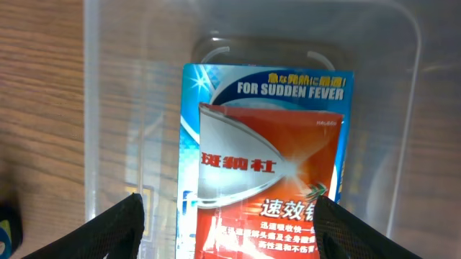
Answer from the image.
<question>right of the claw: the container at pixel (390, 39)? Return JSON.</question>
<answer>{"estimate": true}</answer>
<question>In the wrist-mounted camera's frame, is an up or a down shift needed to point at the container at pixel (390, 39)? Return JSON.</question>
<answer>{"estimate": "up"}</answer>
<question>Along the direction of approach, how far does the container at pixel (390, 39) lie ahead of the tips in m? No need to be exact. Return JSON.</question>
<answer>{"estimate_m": 0.10}</answer>
